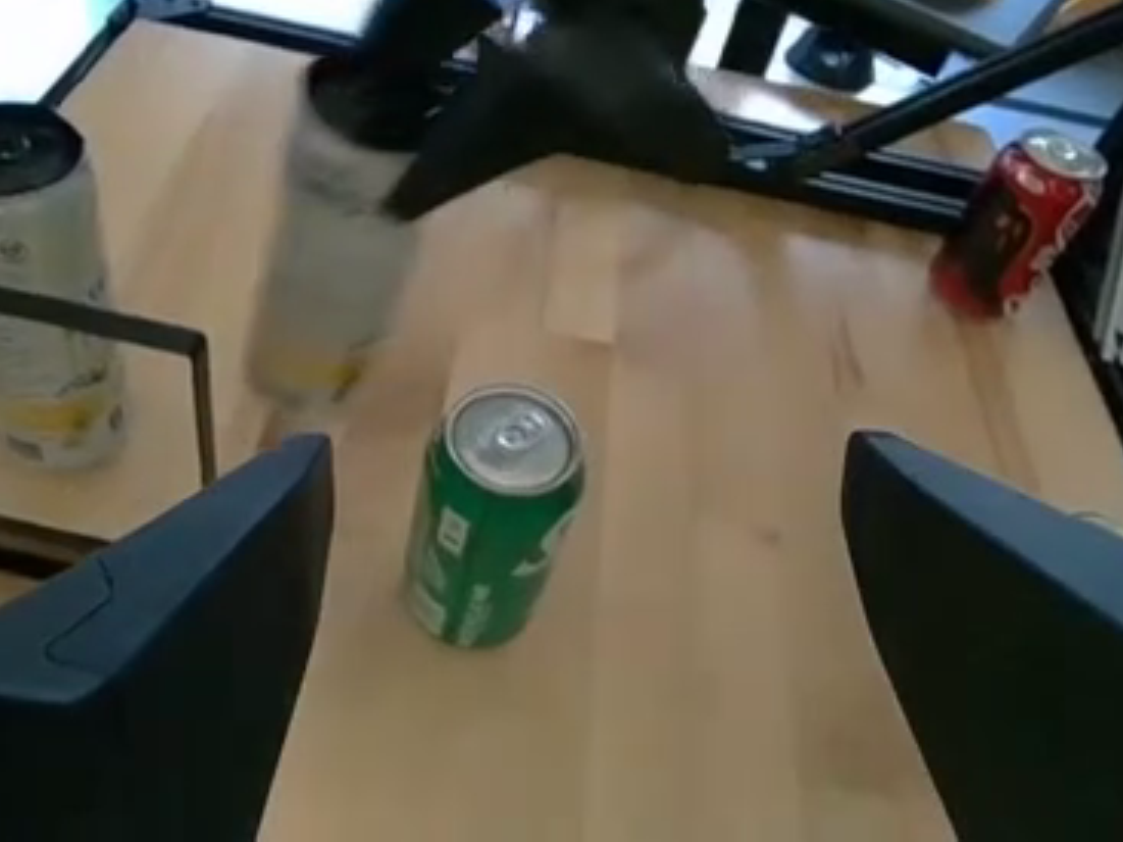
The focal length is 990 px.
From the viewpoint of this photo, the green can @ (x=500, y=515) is 37.4 centimeters away.
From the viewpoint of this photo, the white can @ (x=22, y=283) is 34.2 centimeters away.
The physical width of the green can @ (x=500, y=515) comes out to 5.9 centimeters.
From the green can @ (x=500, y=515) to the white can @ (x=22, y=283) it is 19.0 centimeters.
